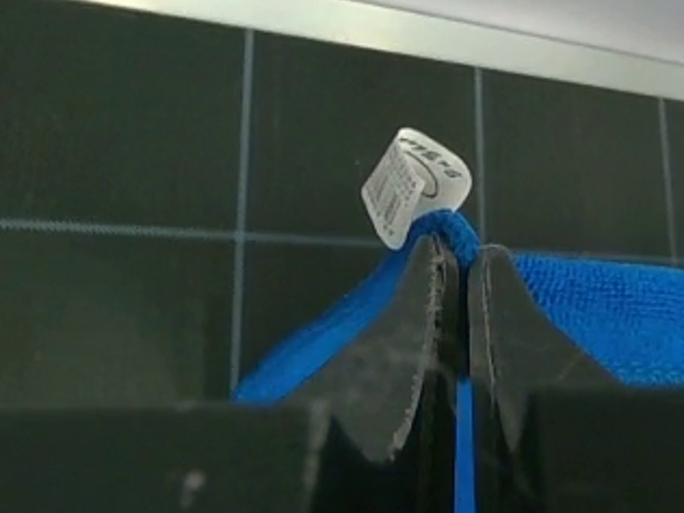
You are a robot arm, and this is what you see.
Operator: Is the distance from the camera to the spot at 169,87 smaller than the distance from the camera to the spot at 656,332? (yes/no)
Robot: no
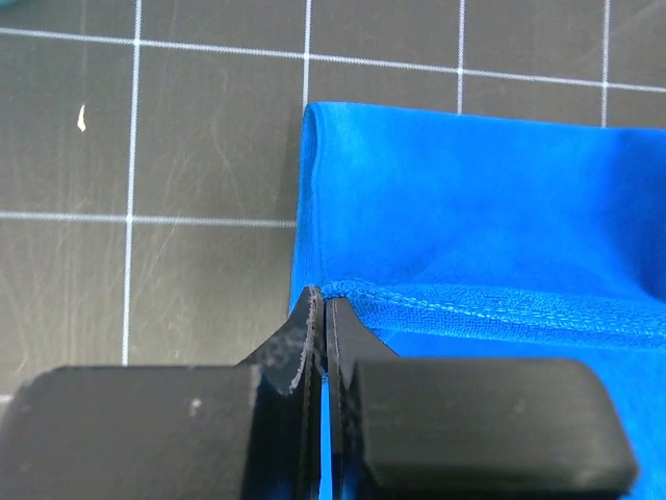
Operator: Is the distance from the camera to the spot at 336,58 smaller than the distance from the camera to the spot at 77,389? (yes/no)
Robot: no
